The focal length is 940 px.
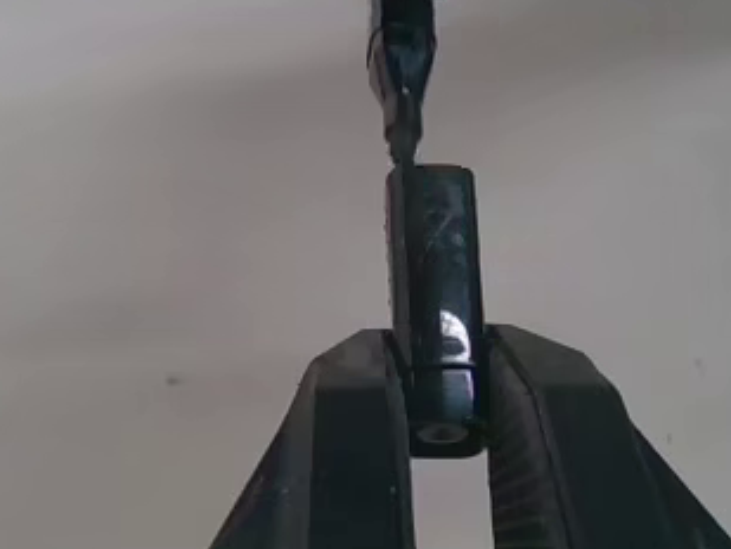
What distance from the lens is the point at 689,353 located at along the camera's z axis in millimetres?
219

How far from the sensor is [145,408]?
227 millimetres

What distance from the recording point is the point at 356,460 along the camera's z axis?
0.235 ft

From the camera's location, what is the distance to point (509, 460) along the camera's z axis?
0.082m

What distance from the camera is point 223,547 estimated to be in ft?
0.222

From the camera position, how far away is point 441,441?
0.324 feet

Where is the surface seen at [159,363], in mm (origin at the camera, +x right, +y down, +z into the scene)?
(-52, 22, 235)

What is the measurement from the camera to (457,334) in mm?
102

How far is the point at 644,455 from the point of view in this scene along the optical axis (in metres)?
0.073

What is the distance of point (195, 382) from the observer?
0.229m
